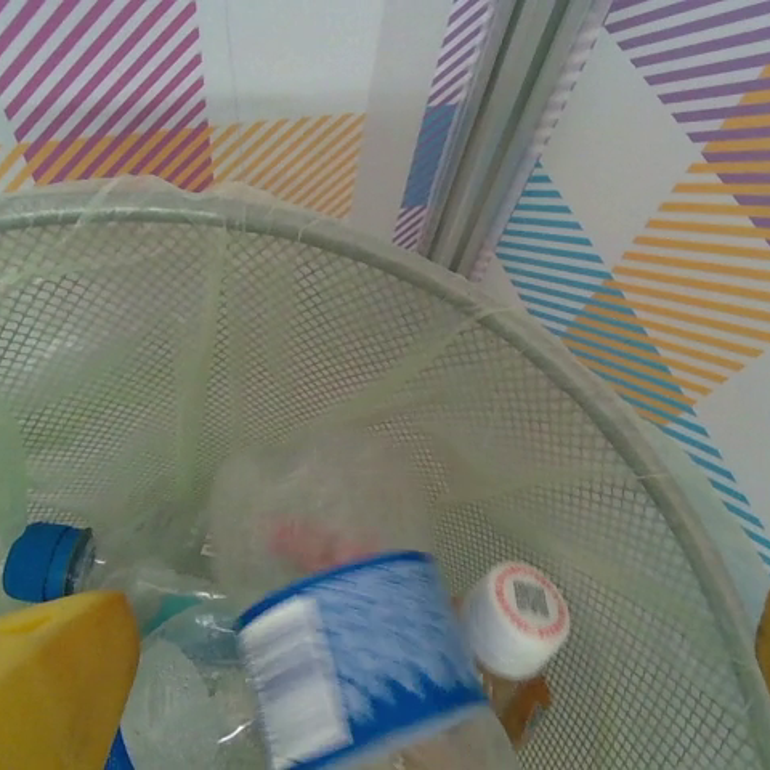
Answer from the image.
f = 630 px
| lateral correction for the small bottle at <514, 613> | 2.1 centimetres to the right |
| remaining fingertip advance to the small bottle at <514, 613> | 7.0 centimetres |
